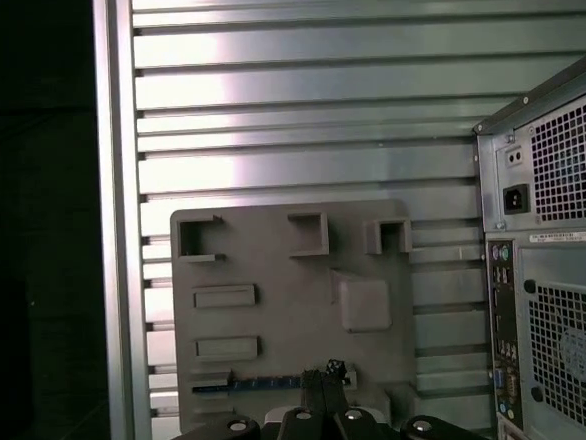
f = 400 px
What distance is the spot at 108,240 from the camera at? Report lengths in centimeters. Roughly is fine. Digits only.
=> 37
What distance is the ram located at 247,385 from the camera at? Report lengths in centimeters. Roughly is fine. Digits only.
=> 34
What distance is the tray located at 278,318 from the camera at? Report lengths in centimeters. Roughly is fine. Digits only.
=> 36
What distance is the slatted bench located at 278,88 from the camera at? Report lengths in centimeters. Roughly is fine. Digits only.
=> 38
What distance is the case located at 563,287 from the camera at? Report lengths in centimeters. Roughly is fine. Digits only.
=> 26
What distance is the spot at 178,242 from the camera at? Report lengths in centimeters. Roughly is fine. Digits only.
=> 32
